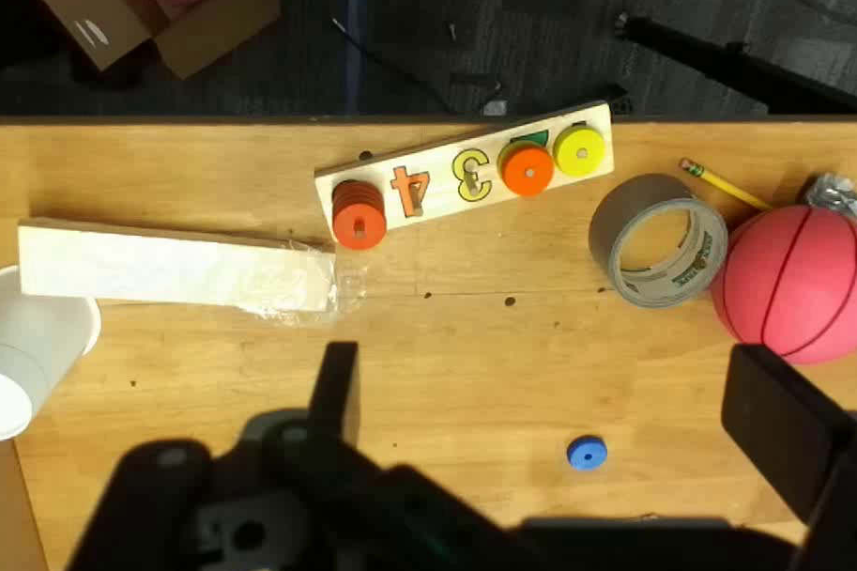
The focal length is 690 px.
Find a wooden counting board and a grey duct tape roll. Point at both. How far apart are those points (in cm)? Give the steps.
Wooden counting board: at (464, 173), depth ≈ 50.1 cm
Grey duct tape roll: at (660, 285), depth ≈ 54.0 cm
Offset in the image plane ≈ 17.7 cm
Depth offset = 54.0 - 50.1 = 3.9 cm
Straight-line distance = sqrt(offset in the image plane^2 + depth offset^2) = sqrt(17.7^2 + 3.9^2) = 18.1 cm
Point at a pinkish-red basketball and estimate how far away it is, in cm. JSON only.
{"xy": [802, 285], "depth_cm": 48.4}
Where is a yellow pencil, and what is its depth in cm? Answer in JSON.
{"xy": [689, 166], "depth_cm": 52.7}
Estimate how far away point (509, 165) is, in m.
0.482
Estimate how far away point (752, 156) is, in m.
0.533
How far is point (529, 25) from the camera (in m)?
1.380
